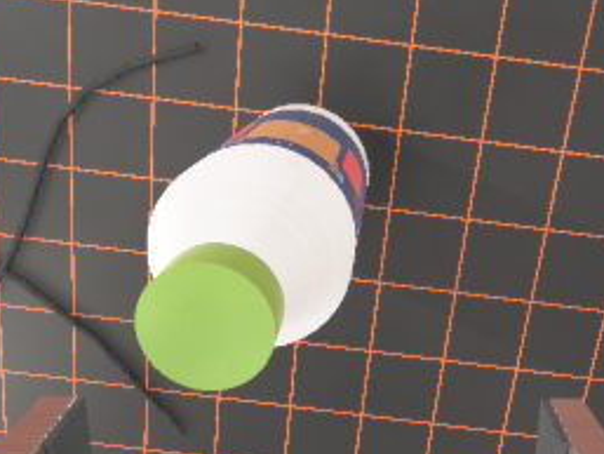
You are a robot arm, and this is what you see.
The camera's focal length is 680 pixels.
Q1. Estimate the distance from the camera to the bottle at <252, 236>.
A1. It's roughly 6.4 inches from the lens.

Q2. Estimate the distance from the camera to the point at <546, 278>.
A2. It's roughly 11.4 inches from the lens.

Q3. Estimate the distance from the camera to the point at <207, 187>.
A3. It's roughly 7.0 inches from the lens.

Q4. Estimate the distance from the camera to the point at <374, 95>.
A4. It's roughly 10.9 inches from the lens.

